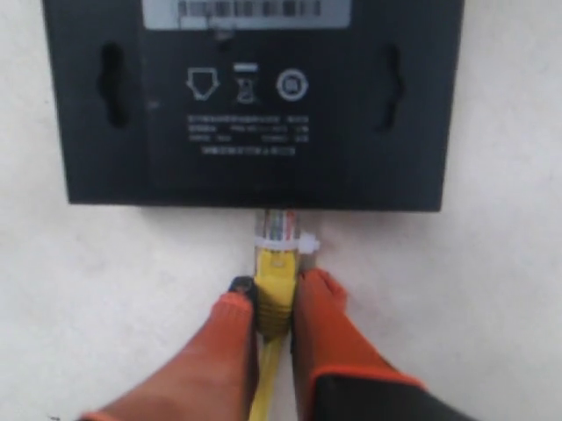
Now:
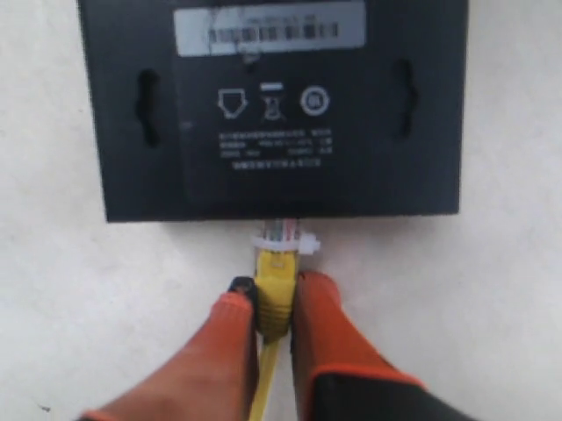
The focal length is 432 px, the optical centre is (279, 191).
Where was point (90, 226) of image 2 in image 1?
[73, 224]
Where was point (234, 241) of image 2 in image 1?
[224, 224]
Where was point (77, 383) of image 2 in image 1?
[83, 390]
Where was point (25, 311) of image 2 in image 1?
[20, 320]
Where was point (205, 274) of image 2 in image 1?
[198, 262]
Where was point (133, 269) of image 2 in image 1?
[123, 265]
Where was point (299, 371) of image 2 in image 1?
on the gripper
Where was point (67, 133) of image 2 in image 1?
[36, 128]
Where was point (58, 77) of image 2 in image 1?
[19, 69]
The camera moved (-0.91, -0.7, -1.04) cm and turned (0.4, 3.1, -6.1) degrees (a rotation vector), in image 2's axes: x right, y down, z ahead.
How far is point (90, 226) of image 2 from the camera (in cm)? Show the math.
In image 1: (73, 224)
Lens distortion: small
Corrected for the turn = (73, 224) rotated by (-0.4, -3.1, 6.1) degrees = (41, 204)
Parallax in x = 41 − 90 = -49 px
Pixels from centre = 41 − 279 = -238 px
Depth = (focal length × move right − pixels from centre × move ahead) / parallax = (432 × (-0.91) − (-238) × (-1.04)) / (-49) = (-393.12 − 247.52) / (-49) = -640.64 / (-49) = 13.1 cm
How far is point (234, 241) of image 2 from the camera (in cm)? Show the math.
In image 1: (224, 224)
Lens distortion: small
Corrected for the turn = (224, 224) rotated by (-0.4, -3.1, 6.1) degrees = (197, 220)
Parallax in x = 197 − 234 = -37 px
Pixels from centre = 197 − 279 = -82 px
Depth = (focal length × move right − pixels from centre × move ahead) / parallax = (432 × (-0.91) − (-82) × (-1.04)) / (-37) = (-393.12 − 85.28) / (-37) = -478.4 / (-37) = 12.9 cm
